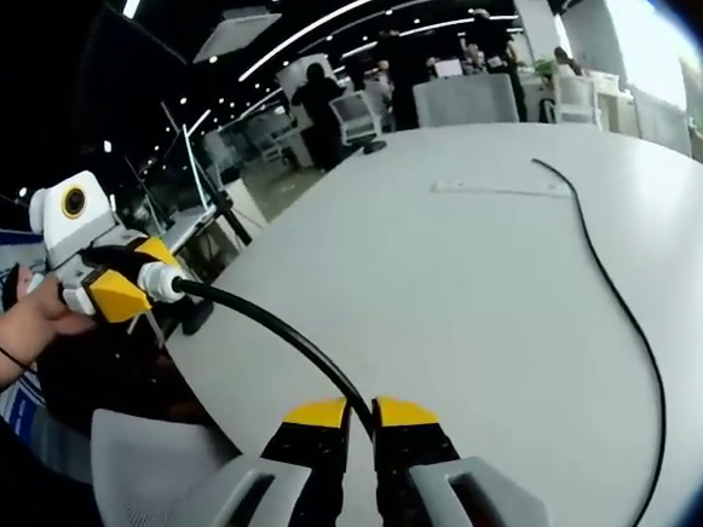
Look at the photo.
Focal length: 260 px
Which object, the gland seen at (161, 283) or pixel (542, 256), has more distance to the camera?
pixel (542, 256)

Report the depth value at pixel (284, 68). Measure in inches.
165.0 in

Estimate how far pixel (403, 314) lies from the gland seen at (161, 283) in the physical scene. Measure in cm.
26.4 cm

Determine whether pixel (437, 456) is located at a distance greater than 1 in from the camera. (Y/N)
Y

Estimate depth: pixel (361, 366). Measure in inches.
10.7 in

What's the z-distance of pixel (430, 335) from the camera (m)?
0.271 m

